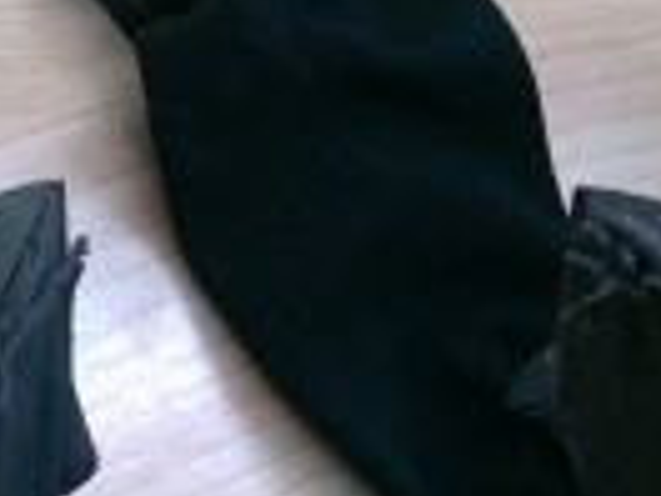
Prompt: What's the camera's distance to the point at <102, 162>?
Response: 188 mm

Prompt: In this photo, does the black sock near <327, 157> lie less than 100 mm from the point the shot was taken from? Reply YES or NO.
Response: NO

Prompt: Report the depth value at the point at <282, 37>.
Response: 197 mm

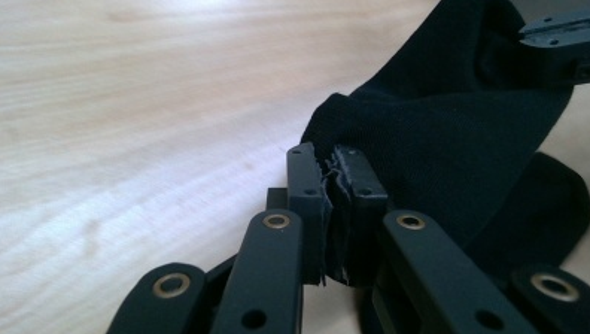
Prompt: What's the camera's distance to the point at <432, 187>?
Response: 105 mm

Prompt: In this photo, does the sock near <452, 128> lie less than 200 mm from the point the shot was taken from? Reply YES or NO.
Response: YES

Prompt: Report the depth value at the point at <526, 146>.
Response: 115 mm

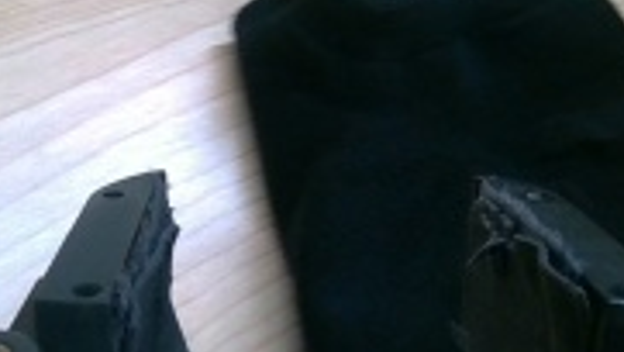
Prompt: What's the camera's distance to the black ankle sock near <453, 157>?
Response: 167 mm

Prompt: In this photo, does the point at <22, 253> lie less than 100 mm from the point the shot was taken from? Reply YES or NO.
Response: NO

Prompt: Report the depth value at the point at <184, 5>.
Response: 168 mm

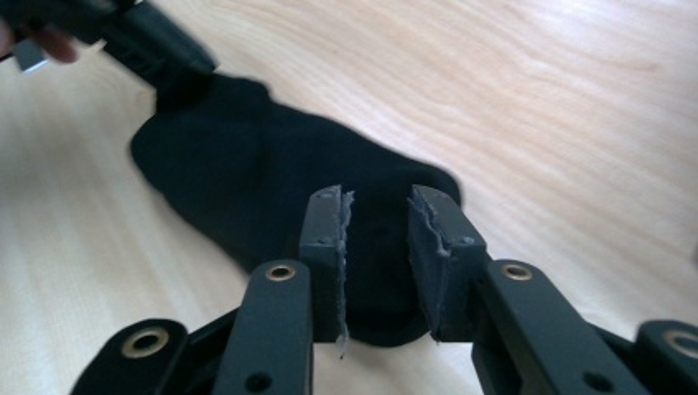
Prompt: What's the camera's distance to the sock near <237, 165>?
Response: 171 mm

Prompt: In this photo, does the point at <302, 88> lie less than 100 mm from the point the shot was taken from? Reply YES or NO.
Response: NO

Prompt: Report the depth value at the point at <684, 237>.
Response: 146 mm

